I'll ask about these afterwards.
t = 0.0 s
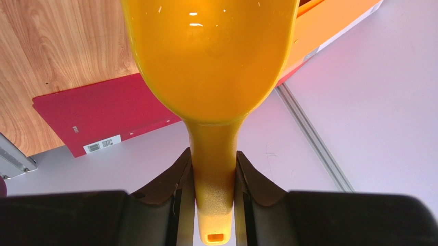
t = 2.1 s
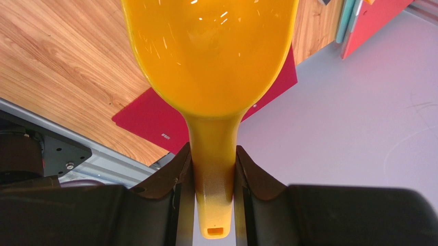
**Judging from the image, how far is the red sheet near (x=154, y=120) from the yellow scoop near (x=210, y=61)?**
~30.8 cm.

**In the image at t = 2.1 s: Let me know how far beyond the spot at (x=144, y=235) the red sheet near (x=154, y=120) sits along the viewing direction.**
~32.4 cm.

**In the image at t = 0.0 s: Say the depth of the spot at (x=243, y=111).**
~8.9 cm.

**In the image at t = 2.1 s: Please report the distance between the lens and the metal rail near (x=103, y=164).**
~39.0 cm.

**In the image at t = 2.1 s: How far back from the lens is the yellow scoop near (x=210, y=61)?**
~8.4 cm.

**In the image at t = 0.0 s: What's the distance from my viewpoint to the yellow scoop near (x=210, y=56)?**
~8.1 cm.

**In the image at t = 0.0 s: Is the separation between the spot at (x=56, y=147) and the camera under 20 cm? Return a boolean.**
False

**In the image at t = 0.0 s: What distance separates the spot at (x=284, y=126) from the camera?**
~73.7 cm.

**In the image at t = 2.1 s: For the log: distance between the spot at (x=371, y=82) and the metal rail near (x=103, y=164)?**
~57.4 cm.

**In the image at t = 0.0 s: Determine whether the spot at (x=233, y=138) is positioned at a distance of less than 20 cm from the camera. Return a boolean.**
True

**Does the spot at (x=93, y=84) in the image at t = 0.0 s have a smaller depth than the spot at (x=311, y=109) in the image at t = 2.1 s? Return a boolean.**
True

